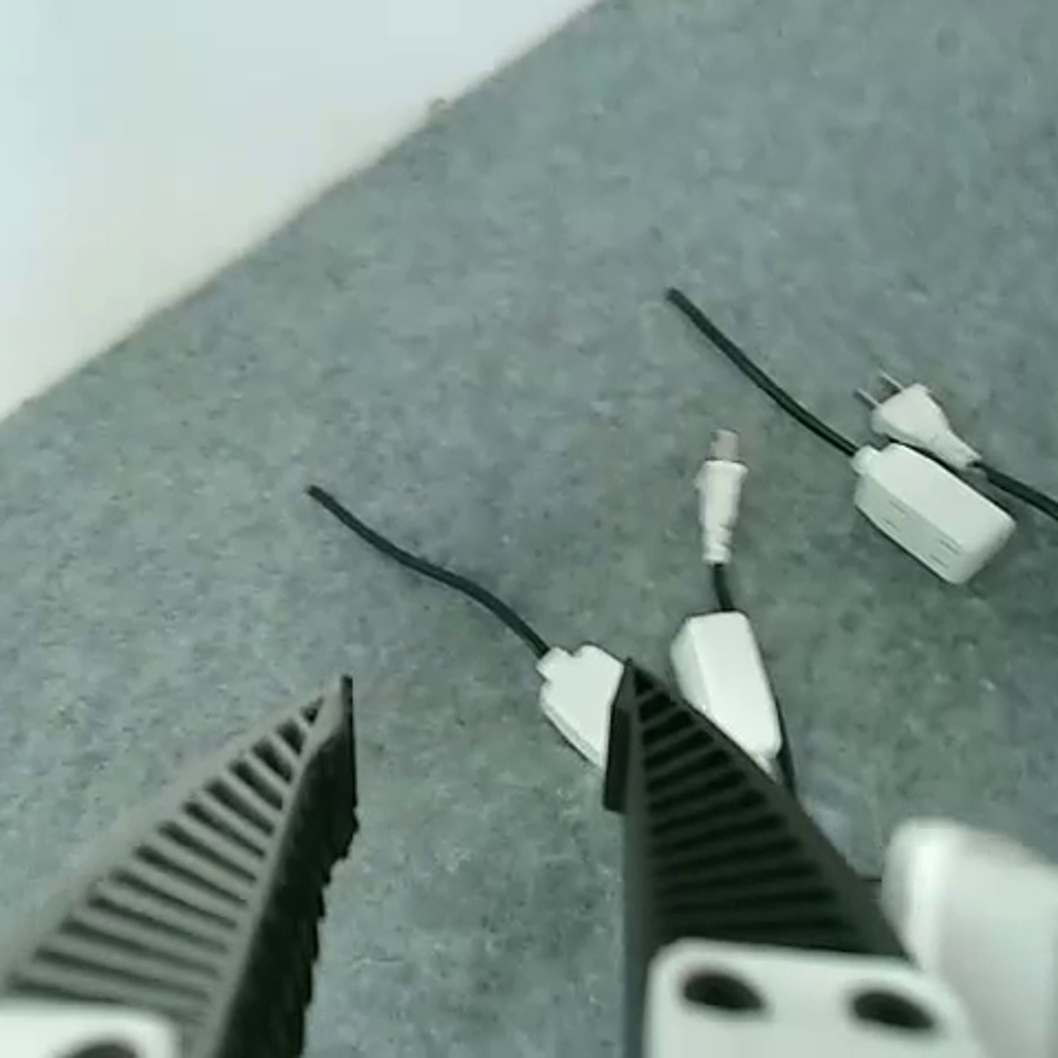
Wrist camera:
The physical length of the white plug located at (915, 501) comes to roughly 0.060 m.
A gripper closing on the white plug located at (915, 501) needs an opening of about 0.030 m.
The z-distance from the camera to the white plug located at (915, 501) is 0.364 m.
